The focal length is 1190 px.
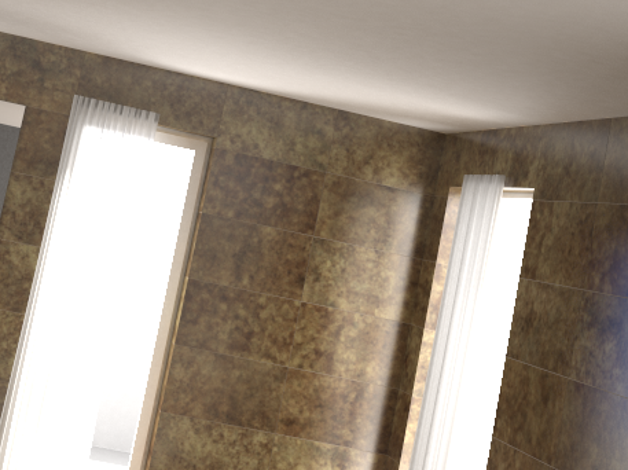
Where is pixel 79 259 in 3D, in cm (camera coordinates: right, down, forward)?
(-124, 13, 623)

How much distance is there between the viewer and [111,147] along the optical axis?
20.6ft

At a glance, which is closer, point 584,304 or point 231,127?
point 584,304

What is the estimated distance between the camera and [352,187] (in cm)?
666

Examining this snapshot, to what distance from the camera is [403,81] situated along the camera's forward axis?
5173 millimetres

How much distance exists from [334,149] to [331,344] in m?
1.06

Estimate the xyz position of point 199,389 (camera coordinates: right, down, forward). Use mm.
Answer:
(-616, 814, 6482)

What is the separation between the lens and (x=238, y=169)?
649 cm

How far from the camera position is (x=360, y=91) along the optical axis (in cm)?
574

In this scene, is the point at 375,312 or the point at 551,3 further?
the point at 375,312

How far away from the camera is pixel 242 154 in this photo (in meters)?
6.49

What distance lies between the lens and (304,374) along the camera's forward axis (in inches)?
261

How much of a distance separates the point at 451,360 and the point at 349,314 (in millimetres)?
797

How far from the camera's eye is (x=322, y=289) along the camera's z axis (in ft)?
21.8

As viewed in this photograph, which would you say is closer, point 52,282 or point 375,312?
point 52,282

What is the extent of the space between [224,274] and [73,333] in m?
0.87

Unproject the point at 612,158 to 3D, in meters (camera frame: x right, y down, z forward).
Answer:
(1.20, -0.32, 5.02)

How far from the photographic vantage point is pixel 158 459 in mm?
6439

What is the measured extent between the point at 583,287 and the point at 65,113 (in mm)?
2784

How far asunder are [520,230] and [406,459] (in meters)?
1.35

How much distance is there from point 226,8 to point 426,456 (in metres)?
2.82

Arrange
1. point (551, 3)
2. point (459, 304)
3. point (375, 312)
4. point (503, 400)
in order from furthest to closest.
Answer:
point (375, 312), point (459, 304), point (503, 400), point (551, 3)

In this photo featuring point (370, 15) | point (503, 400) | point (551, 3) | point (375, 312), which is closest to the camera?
point (551, 3)
